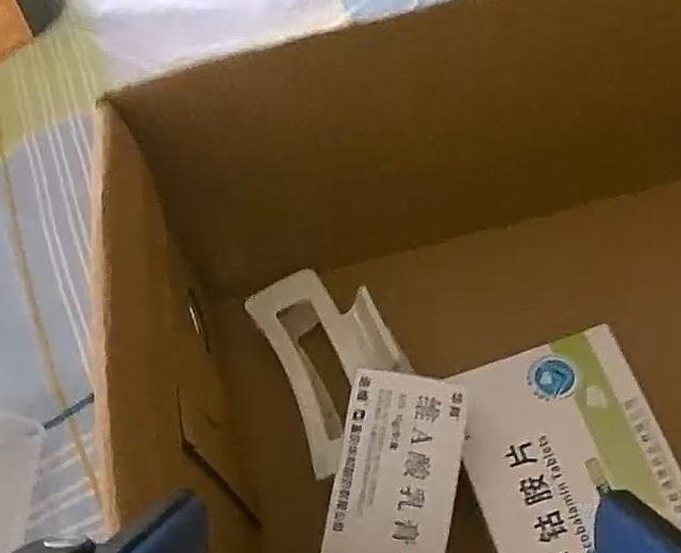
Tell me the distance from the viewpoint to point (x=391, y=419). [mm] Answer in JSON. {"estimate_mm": 250}
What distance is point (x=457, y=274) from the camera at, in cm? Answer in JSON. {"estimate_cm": 33.9}
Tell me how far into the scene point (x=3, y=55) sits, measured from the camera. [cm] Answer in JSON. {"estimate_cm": 48.5}
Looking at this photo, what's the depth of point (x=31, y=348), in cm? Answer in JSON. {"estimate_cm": 35.7}
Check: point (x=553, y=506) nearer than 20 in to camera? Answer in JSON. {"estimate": true}
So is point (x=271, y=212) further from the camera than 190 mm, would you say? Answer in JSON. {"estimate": true}
